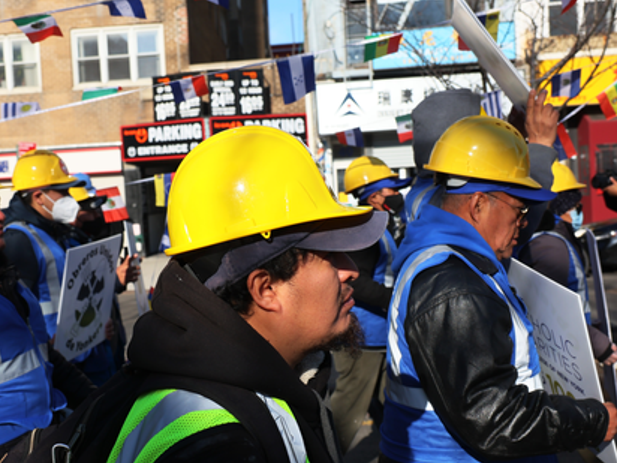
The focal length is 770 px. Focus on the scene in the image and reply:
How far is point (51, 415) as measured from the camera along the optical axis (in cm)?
293

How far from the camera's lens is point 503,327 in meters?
2.28

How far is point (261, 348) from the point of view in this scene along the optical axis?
1.34 meters

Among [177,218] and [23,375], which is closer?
[177,218]

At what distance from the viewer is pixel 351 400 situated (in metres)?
4.80

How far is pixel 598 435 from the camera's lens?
2.33 meters

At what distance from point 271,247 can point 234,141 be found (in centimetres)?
23

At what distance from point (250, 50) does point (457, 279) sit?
4106cm

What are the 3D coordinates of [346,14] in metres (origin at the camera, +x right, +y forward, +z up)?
(1.02, 21.42, 5.95)

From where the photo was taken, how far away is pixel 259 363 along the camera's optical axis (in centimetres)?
130

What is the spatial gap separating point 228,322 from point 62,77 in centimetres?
2290

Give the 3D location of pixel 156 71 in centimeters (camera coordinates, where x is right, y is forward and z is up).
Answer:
(-457, 2287, 483)

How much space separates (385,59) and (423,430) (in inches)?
790

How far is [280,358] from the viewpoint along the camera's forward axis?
137 centimetres

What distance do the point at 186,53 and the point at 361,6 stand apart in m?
5.26

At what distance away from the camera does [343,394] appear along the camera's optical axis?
479 centimetres

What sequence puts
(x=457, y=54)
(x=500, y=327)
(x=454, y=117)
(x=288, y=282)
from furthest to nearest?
(x=457, y=54), (x=454, y=117), (x=500, y=327), (x=288, y=282)

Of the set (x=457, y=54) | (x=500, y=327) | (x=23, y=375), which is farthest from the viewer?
(x=457, y=54)

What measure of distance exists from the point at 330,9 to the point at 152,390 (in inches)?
881

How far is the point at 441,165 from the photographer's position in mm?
2685

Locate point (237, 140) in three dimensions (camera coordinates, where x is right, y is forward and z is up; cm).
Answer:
(-14, 152, 18)

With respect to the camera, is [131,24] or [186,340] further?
[131,24]

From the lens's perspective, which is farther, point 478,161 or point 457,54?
point 457,54
